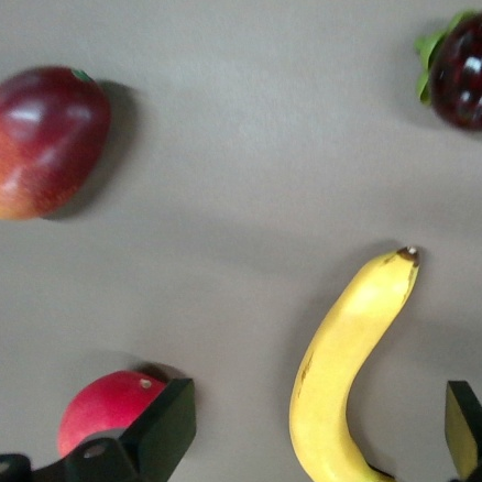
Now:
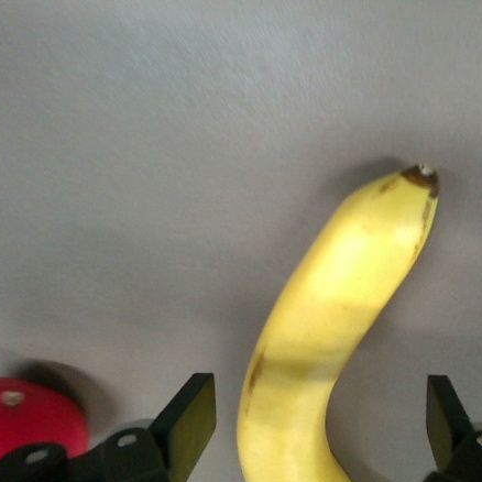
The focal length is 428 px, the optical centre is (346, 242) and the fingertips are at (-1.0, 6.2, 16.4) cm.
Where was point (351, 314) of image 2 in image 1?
[366, 334]
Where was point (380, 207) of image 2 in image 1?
[384, 271]
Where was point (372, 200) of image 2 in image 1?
[379, 267]
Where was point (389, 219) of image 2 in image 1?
[389, 279]
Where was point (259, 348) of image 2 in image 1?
[308, 355]
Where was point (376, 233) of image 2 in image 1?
[382, 286]
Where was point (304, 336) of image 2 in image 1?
[337, 347]
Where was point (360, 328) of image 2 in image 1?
[371, 343]
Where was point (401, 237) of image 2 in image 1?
[396, 289]
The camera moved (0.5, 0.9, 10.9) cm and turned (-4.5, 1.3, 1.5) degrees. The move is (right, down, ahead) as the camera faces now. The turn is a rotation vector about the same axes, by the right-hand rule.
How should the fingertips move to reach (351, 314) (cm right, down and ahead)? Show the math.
Same point in image 1: (366, 334)
Lens distortion: small
With the camera's turn undone = (366, 334) rotated by (4.5, -1.3, -1.5) degrees = (358, 299)
Shift in y = 299 - 314 = -15 px
Pixels from centre = 299 - 242 = 57 px
Depth = (focal length × move down - pixels from centre × move ahead) / shift = (428 × 0.9 - 57 × 10.9) / (-15) = (385.2 - 621.3) / (-15) = -236.1 / (-15) = 15.7 cm
Right of the camera = (x - centre x) × depth / focal length = (351 - 346) × 15.7 / 428 = 0.2 cm
Down from the camera = (y - centre y) × depth / focal length = (314 - 242) × 15.7 / 428 = 2.6 cm
Offset = (right, down, depth) - fingertips = (0.2, 2.6, 15.7) - (-1.0, 6.2, 16.4) = (1.2, -3.6, -0.7) cm
Is that point where the fingertips would close? no
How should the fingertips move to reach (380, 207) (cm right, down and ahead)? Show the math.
Same point in image 1: (384, 271)
Lens distortion: small
With the camera's turn undone = (384, 271) rotated by (4.5, -1.3, -1.5) degrees = (374, 236)
Shift in y = 236 - 207 = 29 px
Pixels from centre = 236 - 242 = -6 px
Depth = (focal length × move down - pixels from centre × move ahead) / shift = (428 × 0.9 - (-6) × 10.9) / 29 = (385.2 - (-65.4)) / 29 = 450.6 / 29 = 15.5 cm
Right of the camera = (x - centre x) × depth / focal length = (380 - 346) × 15.5 / 428 = 1.2 cm
Down from the camera = (y - centre y) × depth / focal length = (207 - 242) × 15.5 / 428 = -1.3 cm
Offset = (right, down, depth) - fingertips = (1.2, -1.3, 15.5) - (-1.0, 6.2, 16.4) = (2.2, -7.5, -0.9) cm
Is that point where the fingertips would close? no
